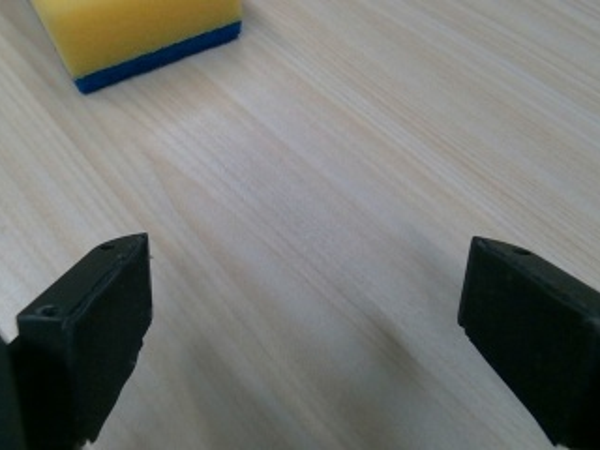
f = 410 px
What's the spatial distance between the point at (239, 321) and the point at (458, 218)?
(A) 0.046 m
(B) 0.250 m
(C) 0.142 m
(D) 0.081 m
(D) 0.081 m
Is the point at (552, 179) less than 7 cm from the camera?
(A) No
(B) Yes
(A) No
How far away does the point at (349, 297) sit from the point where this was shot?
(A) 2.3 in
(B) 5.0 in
(B) 5.0 in
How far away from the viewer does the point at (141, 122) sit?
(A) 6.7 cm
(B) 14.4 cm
(B) 14.4 cm
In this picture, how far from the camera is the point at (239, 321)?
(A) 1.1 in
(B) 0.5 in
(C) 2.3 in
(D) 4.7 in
(D) 4.7 in
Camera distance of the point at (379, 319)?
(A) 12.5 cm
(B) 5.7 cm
(A) 12.5 cm
